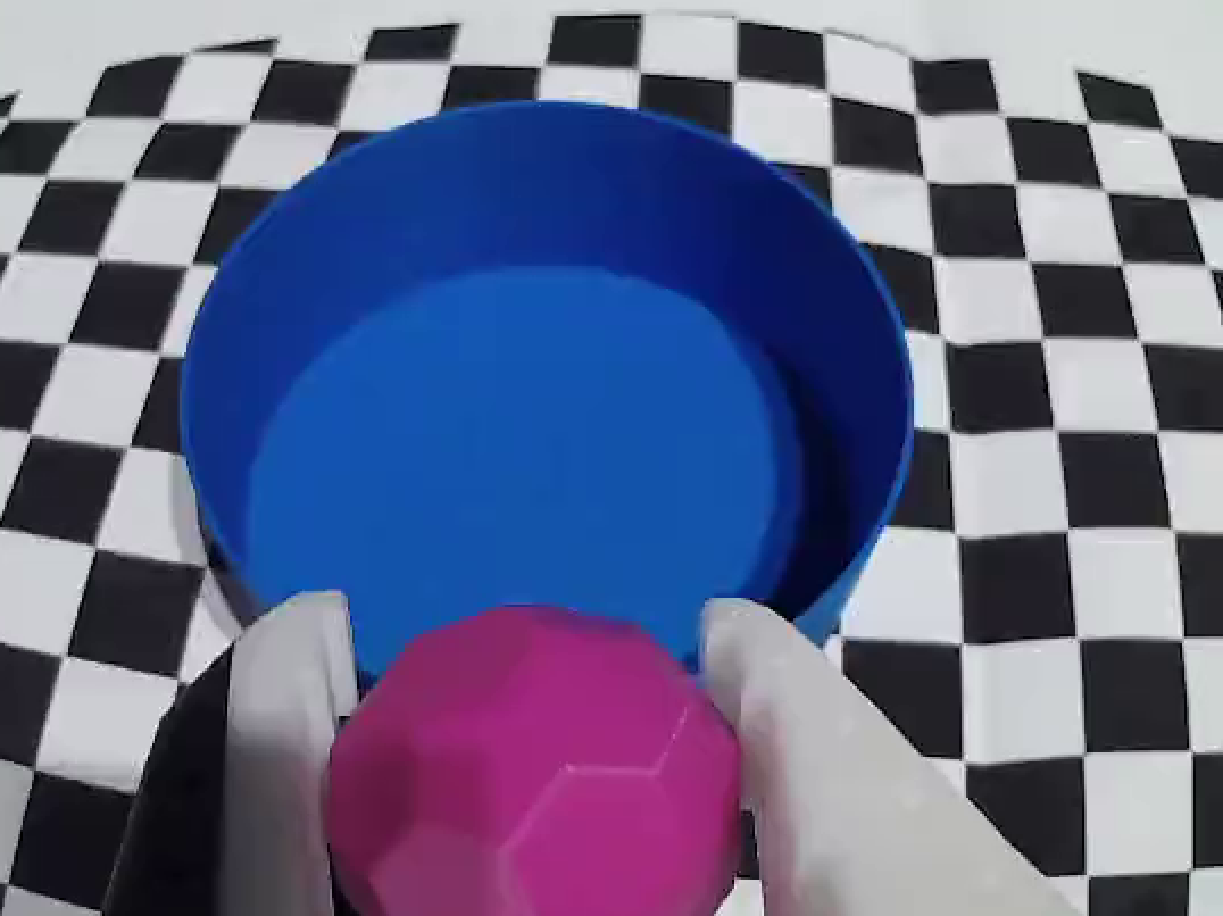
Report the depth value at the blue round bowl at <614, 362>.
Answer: 214 mm
